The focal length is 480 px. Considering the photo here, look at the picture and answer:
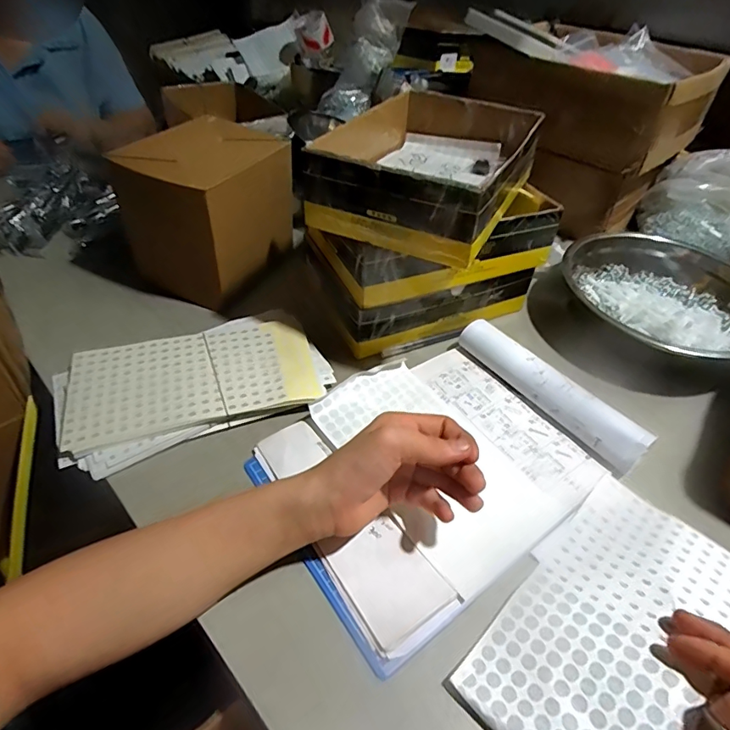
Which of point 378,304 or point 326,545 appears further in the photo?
point 378,304

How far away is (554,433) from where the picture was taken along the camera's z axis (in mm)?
476

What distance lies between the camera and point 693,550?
385mm

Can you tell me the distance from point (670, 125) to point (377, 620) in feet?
2.27

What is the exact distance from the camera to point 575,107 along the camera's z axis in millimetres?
646

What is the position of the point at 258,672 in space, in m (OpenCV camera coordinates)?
(-0.072, 0.209, 0.334)

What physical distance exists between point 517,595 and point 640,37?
0.83 metres

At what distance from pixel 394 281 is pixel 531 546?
275mm

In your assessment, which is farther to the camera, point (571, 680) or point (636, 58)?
point (636, 58)

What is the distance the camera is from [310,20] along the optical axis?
1080mm

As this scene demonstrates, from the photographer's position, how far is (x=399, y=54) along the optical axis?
35.82 inches

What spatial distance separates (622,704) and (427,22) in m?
1.16

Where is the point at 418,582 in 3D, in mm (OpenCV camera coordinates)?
(41, 167, 374)

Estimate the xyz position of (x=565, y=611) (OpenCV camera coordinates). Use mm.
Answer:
(147, 180, 354)

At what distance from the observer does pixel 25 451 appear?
0.53 meters

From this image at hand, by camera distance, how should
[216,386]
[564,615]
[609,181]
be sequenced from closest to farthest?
[564,615]
[216,386]
[609,181]

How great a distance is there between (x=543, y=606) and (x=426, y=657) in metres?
0.09

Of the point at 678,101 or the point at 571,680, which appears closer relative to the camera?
the point at 571,680

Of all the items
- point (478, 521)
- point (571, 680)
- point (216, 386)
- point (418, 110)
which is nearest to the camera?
point (571, 680)

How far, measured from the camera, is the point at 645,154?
24.73 inches

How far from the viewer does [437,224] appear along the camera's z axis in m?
0.40

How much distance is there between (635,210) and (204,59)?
1155 mm

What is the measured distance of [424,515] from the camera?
0.41m
